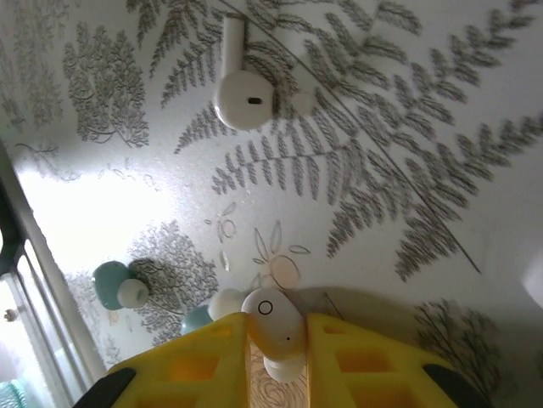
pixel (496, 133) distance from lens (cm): 6.4
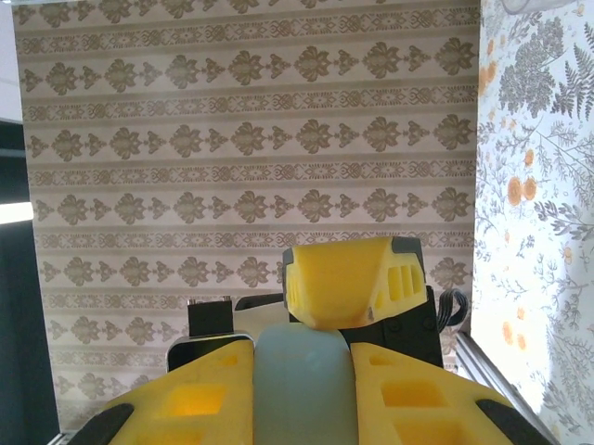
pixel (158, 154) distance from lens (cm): 77.7
